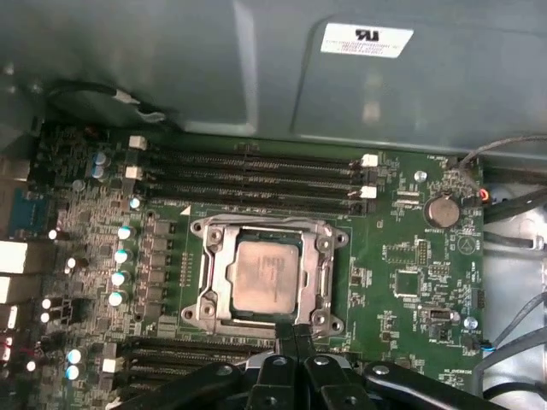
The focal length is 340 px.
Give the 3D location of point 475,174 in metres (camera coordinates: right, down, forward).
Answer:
(0.140, -0.023, 0.230)

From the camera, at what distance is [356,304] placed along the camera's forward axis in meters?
0.218

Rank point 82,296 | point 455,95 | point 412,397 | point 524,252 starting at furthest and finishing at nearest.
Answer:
point 524,252 > point 82,296 > point 455,95 > point 412,397

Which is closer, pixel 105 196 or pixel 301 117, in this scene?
pixel 301 117

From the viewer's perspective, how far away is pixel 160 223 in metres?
0.214

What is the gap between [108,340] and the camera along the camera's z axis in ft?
0.693

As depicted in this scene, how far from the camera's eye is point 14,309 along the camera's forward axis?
0.198 meters

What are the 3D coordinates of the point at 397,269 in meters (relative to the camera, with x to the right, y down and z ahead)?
(0.082, 0.040, 0.221)

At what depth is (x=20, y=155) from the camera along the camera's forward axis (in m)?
0.207

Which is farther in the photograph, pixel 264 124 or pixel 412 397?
pixel 264 124

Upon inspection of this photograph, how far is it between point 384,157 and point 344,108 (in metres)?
0.067

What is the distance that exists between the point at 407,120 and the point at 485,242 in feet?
0.387

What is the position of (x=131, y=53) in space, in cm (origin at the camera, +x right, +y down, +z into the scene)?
(-6.2, -6.9, 15.0)

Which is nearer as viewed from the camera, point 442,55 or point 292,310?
point 442,55

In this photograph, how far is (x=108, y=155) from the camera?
225 millimetres

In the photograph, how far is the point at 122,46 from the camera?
5.70 inches

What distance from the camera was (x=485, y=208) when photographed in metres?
0.237

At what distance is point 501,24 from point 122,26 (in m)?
0.135

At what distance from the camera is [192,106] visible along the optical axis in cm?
20.1

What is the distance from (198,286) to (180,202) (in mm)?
56

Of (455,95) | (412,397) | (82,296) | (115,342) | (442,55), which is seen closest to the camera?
(412,397)

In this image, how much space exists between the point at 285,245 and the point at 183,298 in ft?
0.240

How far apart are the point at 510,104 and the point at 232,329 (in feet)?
0.636
